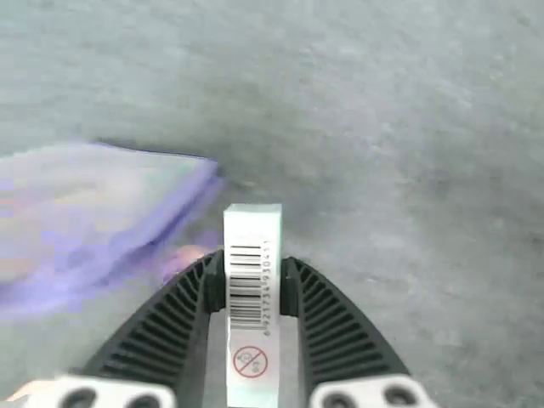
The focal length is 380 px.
Does the spot at (385, 51) or the spot at (521, 326) sit farther from the camera?
Answer: the spot at (385, 51)
How far from the camera would you say the spot at (135, 260) is?
Answer: approximately 0.330 metres
How far from the spot at (385, 55) is the spot at (471, 211)?
Answer: approximately 0.149 metres
Depth reading at the spot at (337, 150)?
Answer: approximately 0.324 metres
How far is the spot at (385, 55) from where the picture was taken?
Answer: approximately 0.331 metres
What is the depth value of the spot at (471, 211)?
Answer: approximately 0.303 metres
Measure the spot at (385, 51) to the spot at (521, 326), straight line.
Answer: approximately 0.244 metres
